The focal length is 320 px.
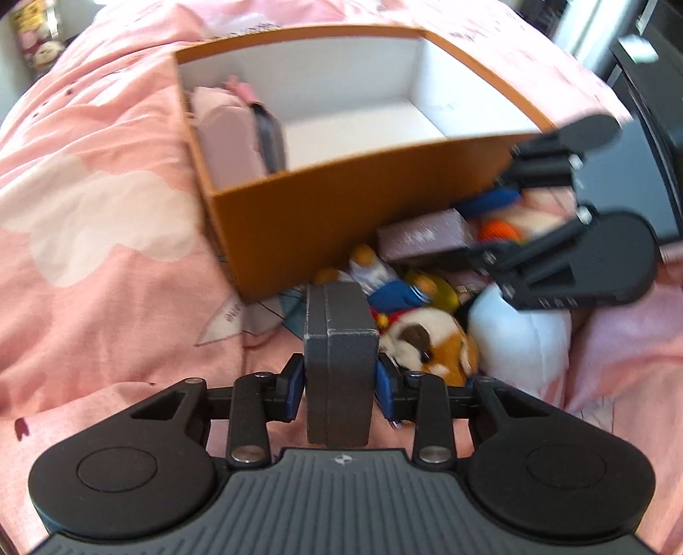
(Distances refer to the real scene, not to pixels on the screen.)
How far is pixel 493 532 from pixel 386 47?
41.7cm

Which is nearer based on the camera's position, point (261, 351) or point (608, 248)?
point (608, 248)

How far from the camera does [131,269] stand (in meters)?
0.146

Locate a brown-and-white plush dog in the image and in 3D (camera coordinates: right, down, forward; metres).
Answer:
(431, 346), at (0.055, 0.037, 0.197)

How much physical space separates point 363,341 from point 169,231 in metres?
0.144

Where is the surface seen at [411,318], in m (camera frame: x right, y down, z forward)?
(0.044, 0.020, 0.209)

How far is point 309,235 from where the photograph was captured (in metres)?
0.190

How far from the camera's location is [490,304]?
7.55 inches

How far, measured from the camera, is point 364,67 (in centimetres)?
31.3

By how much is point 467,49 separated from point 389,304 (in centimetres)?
38.9

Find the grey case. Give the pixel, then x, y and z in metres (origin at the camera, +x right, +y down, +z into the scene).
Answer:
(340, 359), at (-0.002, 0.029, 0.127)

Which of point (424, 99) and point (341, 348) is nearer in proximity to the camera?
point (341, 348)

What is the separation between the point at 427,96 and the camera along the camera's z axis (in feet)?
1.146

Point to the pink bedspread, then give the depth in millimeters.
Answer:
(94, 222), 148 millimeters

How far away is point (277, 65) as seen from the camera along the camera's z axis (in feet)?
0.863

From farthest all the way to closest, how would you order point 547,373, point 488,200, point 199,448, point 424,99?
point 424,99 → point 488,200 → point 547,373 → point 199,448

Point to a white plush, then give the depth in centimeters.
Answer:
(519, 342), 17.0 centimeters

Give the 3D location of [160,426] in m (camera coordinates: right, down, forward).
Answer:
(-0.045, 0.034, 0.063)

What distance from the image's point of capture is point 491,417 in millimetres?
72

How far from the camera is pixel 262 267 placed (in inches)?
7.64

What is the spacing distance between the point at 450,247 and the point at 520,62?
0.355 meters

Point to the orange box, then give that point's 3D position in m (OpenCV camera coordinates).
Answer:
(337,214), at (-0.004, -0.043, 0.184)
